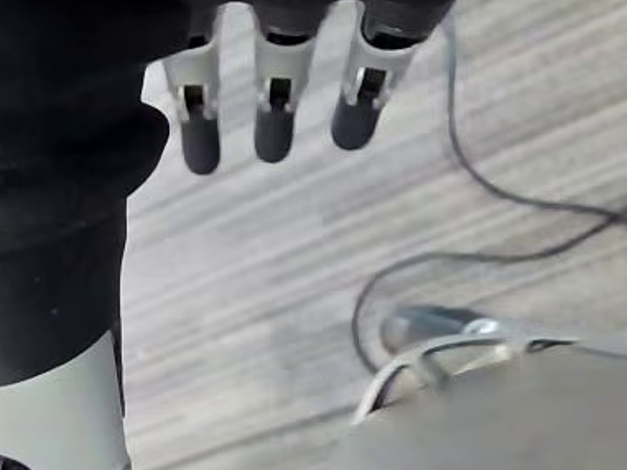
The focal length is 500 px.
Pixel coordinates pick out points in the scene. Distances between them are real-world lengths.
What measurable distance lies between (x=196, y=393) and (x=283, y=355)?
11.8 centimetres

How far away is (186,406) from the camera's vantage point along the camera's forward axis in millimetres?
588

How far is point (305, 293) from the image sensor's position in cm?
57.7

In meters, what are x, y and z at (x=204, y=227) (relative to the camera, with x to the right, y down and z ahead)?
(-0.138, -0.009, 0.611)

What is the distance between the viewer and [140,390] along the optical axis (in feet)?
1.97

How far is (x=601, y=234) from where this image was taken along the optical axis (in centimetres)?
53.1

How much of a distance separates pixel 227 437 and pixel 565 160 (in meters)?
0.47

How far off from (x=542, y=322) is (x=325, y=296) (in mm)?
219

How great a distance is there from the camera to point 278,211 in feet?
1.95

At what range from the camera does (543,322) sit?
530mm

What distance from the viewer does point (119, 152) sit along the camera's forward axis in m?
0.06

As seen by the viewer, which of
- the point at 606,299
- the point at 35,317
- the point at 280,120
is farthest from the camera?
the point at 606,299

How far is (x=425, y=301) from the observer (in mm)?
552

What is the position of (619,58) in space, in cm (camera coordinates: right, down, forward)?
(30.7, -18.0, 54.8)

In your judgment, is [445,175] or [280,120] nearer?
[280,120]

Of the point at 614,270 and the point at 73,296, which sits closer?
the point at 73,296

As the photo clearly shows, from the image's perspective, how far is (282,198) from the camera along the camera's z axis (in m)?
0.60

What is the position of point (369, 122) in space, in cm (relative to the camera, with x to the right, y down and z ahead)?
(2.2, -4.6, 20.7)

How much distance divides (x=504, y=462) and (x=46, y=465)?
0.19m

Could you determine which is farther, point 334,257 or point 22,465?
point 334,257

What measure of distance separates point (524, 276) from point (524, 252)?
0.03 m

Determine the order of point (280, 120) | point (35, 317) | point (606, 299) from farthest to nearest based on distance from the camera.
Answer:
point (606, 299) → point (280, 120) → point (35, 317)

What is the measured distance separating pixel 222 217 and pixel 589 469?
1.587ft
